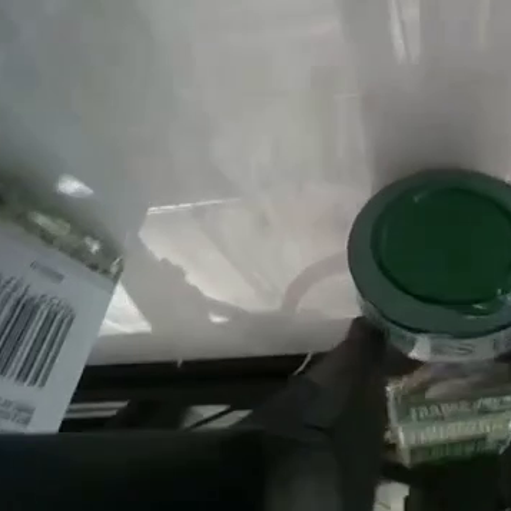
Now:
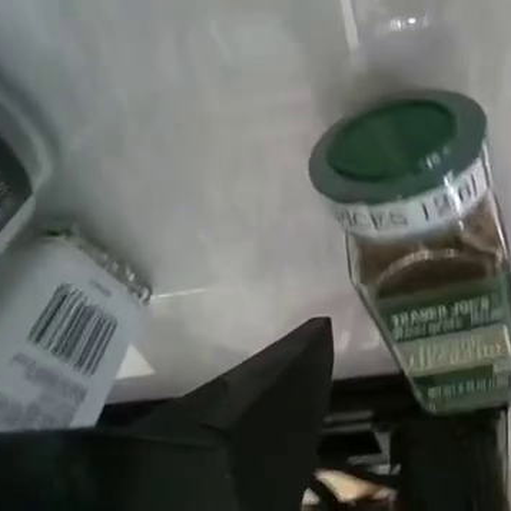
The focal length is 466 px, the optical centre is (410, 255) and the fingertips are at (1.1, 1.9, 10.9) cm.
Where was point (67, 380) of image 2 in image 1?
[7, 398]
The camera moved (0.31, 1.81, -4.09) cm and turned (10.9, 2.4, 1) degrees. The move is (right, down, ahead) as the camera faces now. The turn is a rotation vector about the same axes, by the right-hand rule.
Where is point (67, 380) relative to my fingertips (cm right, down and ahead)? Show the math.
Same point in image 1: (7, 398)
Lens distortion: small
Without the rotation = (7, 398) rotated by (-10.9, -2.4, -1) degrees = (-62, 519)
Shift in y = 519 - 380 = 139 px
Pixels from centre = 519 - 255 = 264 px
Depth = (focal length · move down - pixels from centre · move ahead) / shift = (466 · 1.81 - 264 · (-4.09)) / 139 = (843.46 - (-1079.76)) / 139 = 1923.22 / 139 = 13.8 cm
Right of the camera ≈ -10.3 cm
Down from the camera ≈ 3.8 cm
Offset = (right, down, depth) - fingertips = (-10.3, 3.8, 13.8) - (1.1, 1.9, 10.9) = (-11.4, 1.9, 2.9) cm
Between the fingers? no
